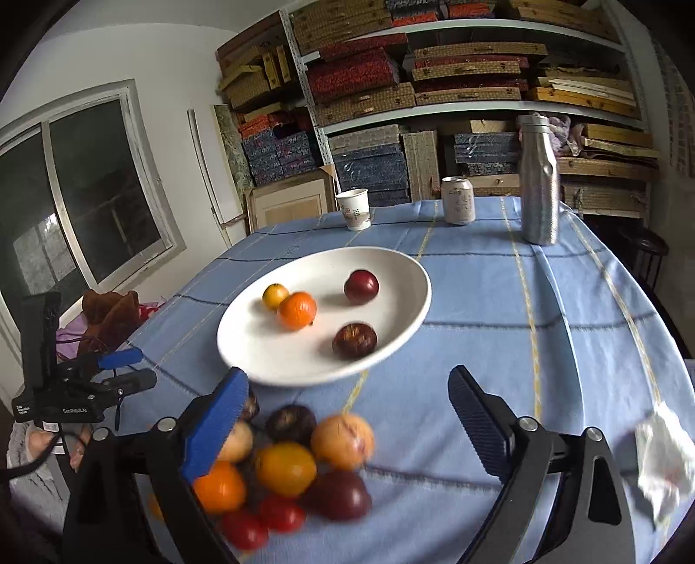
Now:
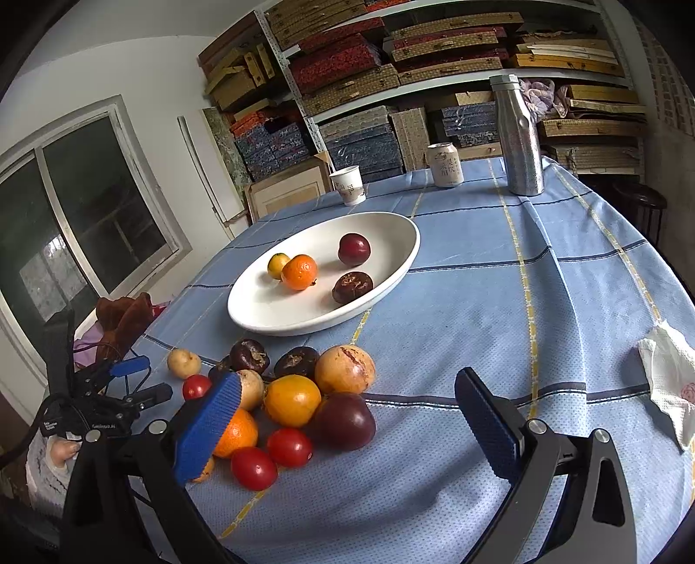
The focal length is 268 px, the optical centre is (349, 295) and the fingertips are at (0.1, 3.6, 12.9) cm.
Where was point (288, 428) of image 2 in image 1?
[280, 498]
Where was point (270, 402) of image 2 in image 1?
[261, 468]
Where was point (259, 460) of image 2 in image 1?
[250, 525]
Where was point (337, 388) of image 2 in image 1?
[335, 461]
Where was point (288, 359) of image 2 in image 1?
[282, 417]
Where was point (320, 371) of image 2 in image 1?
[317, 444]
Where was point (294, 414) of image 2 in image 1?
[287, 485]
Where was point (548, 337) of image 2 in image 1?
[552, 418]
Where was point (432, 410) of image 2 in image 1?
[429, 490]
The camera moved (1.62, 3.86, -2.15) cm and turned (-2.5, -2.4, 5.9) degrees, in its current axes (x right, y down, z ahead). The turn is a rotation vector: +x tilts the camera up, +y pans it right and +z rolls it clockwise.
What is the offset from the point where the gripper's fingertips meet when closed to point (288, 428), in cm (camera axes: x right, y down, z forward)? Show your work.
In image 1: (280, 498)
Lens distortion: too large to triangulate
Depth ≈ 16.0 cm
Right of the camera ≈ -4.1 cm
Down from the camera ≈ 8.9 cm
Offset = (right, down, depth) - fingertips = (-4.1, 8.9, 16.0) - (0.1, 3.6, 12.9) = (-4.2, 5.3, 3.1) cm
Between the fingers? no
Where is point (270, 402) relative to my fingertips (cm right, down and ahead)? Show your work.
In image 1: (261, 468)
Lens distortion: too large to triangulate
Depth ≈ 16.2 cm
Right of the camera ≈ -5.3 cm
Down from the camera ≈ 7.1 cm
Offset = (right, down, depth) - fingertips = (-5.3, 7.1, 16.2) - (0.1, 3.6, 12.9) = (-5.4, 3.5, 3.3) cm
Between the fingers? no
